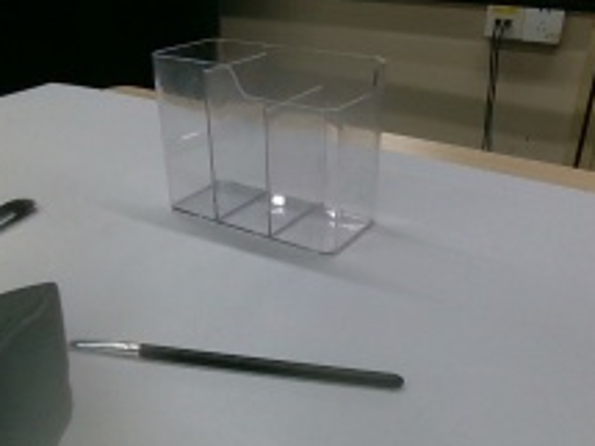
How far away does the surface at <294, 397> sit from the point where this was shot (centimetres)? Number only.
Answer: 24.0
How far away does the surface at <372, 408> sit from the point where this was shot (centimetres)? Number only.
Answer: 23.4
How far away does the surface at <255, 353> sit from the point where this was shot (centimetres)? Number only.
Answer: 26.6
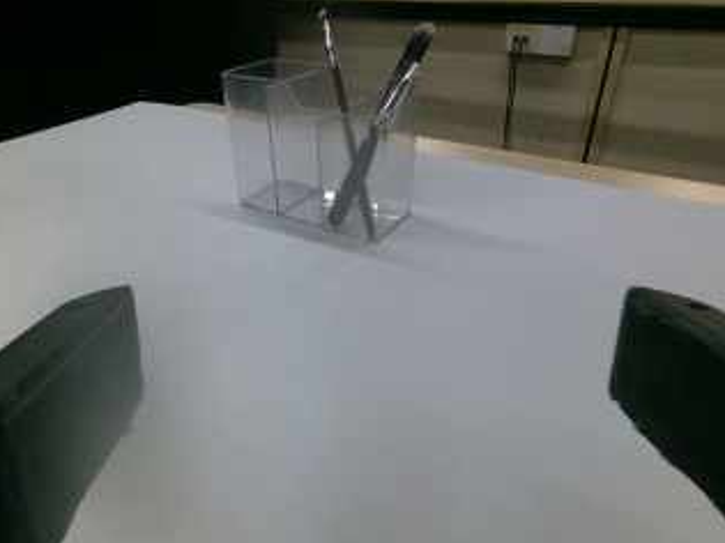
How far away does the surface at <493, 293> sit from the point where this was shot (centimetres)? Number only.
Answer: 28.8
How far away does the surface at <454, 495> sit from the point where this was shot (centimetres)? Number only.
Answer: 18.3
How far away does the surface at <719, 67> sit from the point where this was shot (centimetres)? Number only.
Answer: 122.8
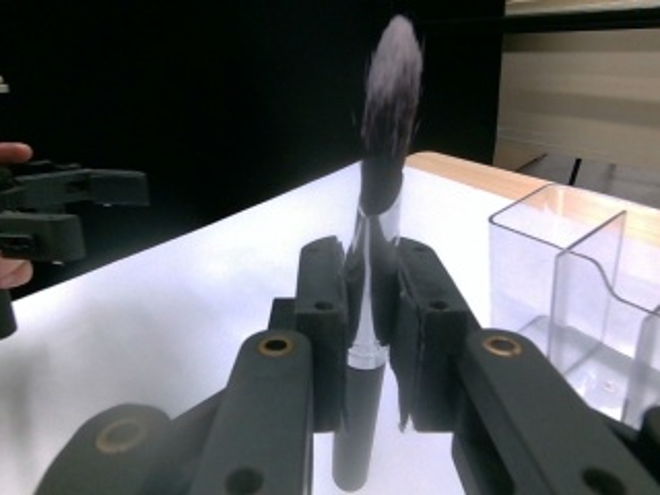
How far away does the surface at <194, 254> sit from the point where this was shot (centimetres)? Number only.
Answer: 48.2
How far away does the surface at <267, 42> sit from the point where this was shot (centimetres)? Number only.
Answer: 88.2
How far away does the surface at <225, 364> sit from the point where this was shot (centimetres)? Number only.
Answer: 33.0
